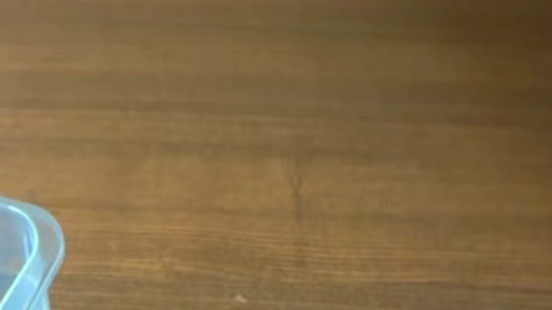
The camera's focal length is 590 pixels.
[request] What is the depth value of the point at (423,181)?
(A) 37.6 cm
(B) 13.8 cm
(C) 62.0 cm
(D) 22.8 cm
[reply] A
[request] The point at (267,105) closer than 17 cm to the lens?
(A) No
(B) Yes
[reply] A
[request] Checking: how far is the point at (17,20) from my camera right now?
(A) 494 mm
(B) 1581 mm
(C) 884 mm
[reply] A
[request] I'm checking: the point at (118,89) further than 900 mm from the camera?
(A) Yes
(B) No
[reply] B
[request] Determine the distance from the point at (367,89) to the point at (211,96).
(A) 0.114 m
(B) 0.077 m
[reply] A
